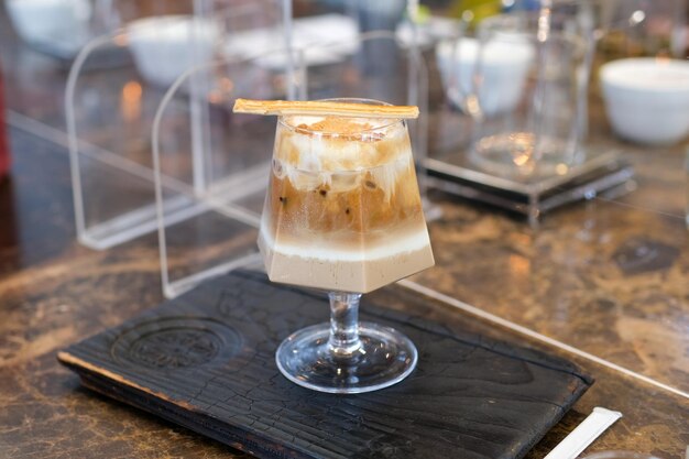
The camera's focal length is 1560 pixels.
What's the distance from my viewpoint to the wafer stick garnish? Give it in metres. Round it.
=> about 0.81 m
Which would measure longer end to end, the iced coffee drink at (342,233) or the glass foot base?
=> the iced coffee drink
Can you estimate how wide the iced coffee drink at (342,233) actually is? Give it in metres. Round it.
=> about 0.09 m
